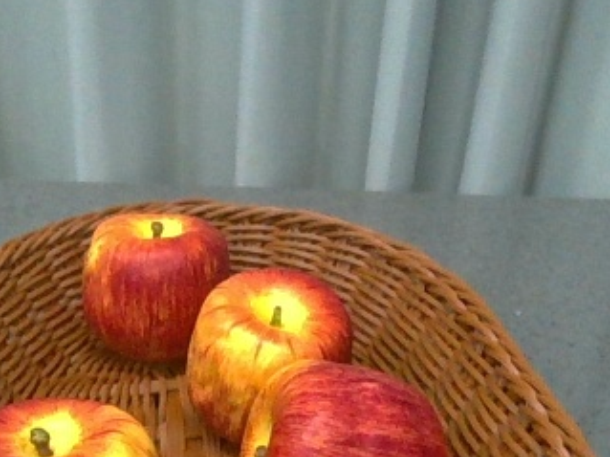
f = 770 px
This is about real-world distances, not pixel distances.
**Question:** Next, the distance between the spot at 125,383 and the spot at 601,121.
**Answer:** They're about 485 mm apart.

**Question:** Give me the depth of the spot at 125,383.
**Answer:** Estimated at 351 mm.

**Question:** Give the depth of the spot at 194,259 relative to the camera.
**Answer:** Roughly 336 mm.

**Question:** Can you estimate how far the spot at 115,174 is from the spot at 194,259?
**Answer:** I get 333 mm.

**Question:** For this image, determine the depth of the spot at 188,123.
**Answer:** That's 667 mm.

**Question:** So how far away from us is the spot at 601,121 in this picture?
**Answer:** I'd say 671 mm.

